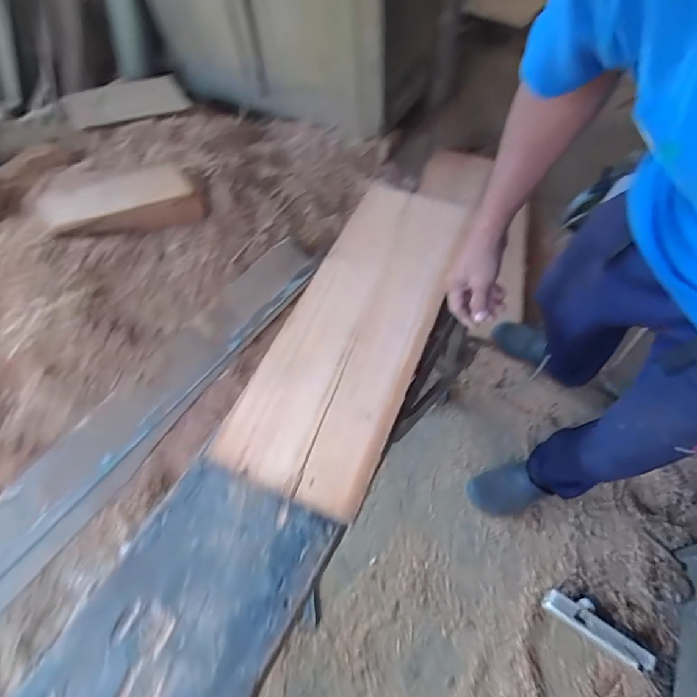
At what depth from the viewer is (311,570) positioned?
625 mm

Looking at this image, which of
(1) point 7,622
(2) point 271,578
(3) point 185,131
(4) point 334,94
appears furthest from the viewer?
(4) point 334,94

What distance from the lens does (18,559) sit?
3.378 feet

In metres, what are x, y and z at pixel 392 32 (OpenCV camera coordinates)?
(0.142, -1.018, 1.452)

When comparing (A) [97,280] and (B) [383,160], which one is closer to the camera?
(A) [97,280]

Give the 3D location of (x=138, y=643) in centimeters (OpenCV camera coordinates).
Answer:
(-27.3, 38.4, 58.8)

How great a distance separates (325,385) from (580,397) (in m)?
0.859

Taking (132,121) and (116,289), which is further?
(132,121)

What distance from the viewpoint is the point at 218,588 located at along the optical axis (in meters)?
0.619

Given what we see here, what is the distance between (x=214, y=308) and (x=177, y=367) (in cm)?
18.2

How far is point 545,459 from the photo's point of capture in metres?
1.039

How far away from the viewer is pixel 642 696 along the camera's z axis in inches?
36.94

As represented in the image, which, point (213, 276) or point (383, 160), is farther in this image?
point (383, 160)

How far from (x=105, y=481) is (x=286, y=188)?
1007 mm

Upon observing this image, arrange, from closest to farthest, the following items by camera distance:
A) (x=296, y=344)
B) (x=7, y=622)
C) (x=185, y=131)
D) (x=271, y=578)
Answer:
(x=271, y=578)
(x=296, y=344)
(x=7, y=622)
(x=185, y=131)

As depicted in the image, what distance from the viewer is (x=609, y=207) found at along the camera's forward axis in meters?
0.667

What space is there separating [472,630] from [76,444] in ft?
3.334

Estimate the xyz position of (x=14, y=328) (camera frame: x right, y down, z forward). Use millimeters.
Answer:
(-802, -48, 1086)

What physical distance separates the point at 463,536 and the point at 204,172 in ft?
4.100

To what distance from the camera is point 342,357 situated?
80.3cm

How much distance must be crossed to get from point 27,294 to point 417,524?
1111mm

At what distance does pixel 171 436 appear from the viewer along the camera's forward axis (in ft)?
3.773

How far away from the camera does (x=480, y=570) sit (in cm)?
106.7
